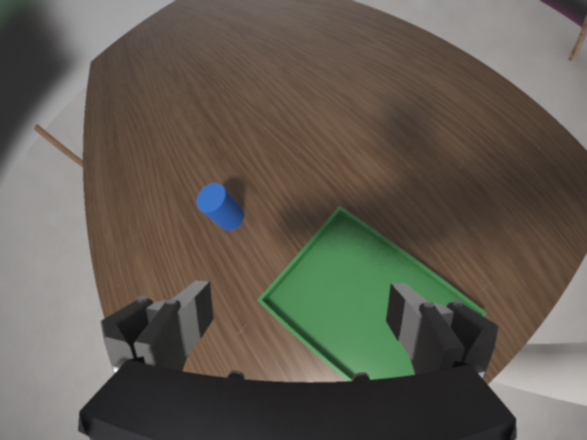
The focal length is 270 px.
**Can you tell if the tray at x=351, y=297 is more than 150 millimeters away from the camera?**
Yep.

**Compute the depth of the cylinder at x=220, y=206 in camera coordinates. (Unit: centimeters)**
About 29.9 centimeters.

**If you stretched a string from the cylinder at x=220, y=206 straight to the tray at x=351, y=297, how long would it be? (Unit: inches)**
About 6.8 inches.

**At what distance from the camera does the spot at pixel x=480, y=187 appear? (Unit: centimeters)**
About 29.1 centimeters.

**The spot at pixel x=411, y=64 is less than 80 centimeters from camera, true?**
Yep.

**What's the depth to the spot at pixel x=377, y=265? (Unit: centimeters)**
About 28.6 centimeters.

